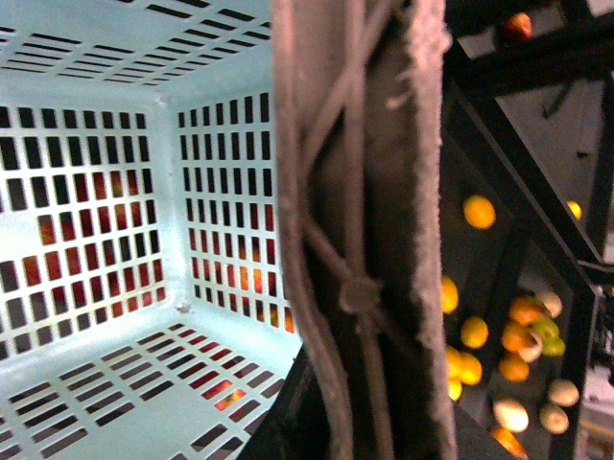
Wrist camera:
[request] In this image, is the slotted floor @ (106, 403) over 30 cm away from the camera?
[reply] Nope
[request] Which of the two, pixel (269, 317) or pixel (48, 437), is further from the camera?
[reply] Pixel (269, 317)
[request] Report the depth value at pixel (106, 88).
[reply] 26.8 cm
[request] From where the camera stands, is pixel (45, 218) or pixel (127, 232) closer?
[reply] Pixel (45, 218)
[request] What's the spatial distance between pixel (213, 275) and the slotted floor @ (106, 403)?
[reply] 12.3 cm
[request] What's the range from the camera to pixel (80, 362)?
[reply] 28.4 cm
[request] How long would a straight line from pixel (127, 232) to pixel (106, 88) be?
[reply] 10.7 cm
